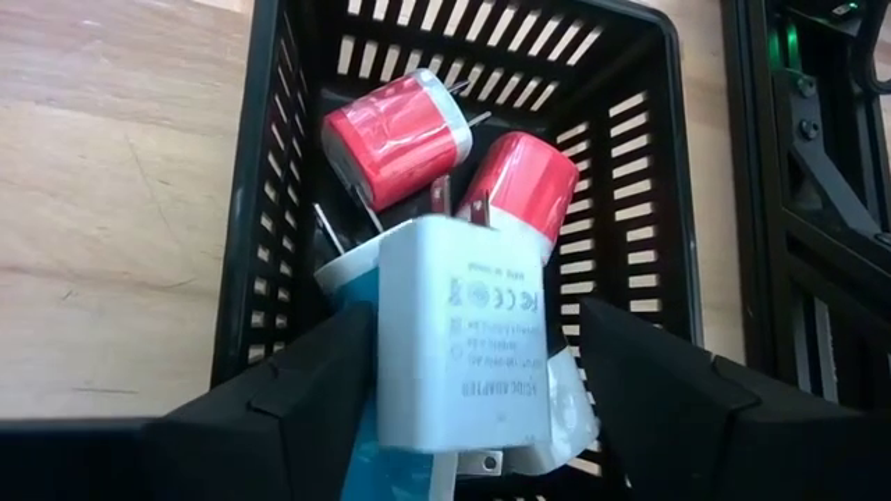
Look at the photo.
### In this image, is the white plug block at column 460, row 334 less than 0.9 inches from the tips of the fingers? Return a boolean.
True

